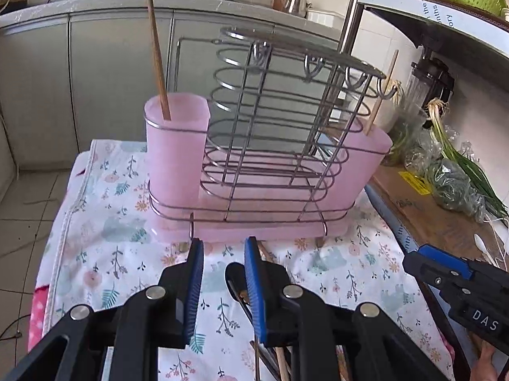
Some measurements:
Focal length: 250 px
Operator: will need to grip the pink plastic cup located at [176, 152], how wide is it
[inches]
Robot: Roughly 2.0 inches
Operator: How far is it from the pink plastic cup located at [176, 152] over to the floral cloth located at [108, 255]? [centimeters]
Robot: Roughly 15.8 centimeters
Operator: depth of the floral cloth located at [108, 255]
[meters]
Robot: Roughly 0.265 meters
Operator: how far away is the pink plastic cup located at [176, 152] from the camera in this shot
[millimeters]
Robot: Roughly 209 millimeters
